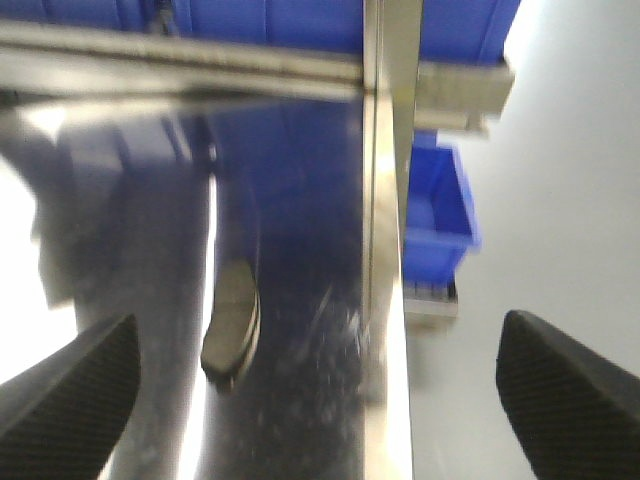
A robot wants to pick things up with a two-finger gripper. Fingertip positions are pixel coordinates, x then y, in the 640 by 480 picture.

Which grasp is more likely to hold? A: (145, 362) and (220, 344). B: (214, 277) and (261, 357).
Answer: B

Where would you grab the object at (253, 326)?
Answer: [[199, 314], [274, 312]]

